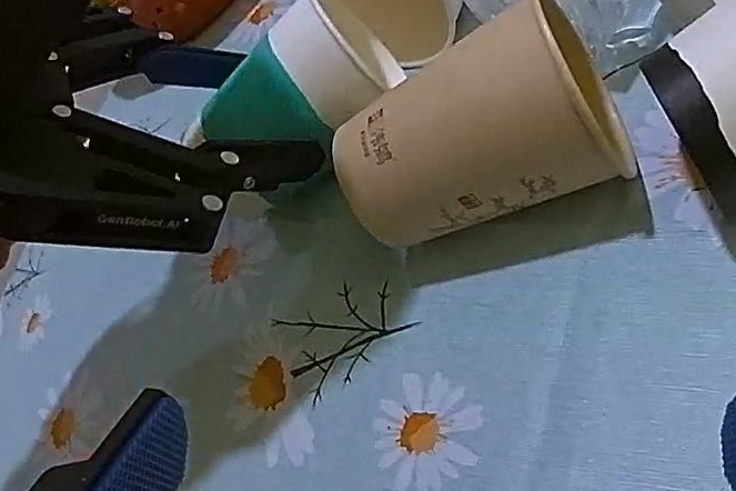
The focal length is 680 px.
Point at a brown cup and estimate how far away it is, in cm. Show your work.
Position in the image: (510, 122)
Edges: (433, 60), (511, 211)
Size in pixels = √((511 - 433)² + (211 - 60)²) = 170 px
Physical size ≈ 5.4 cm
Depth = focal length · physical size / size in pixels = 680 · 5.4 / 170 = 21.6 cm
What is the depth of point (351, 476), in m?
0.22
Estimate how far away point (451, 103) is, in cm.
20.6
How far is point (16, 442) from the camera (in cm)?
32.3
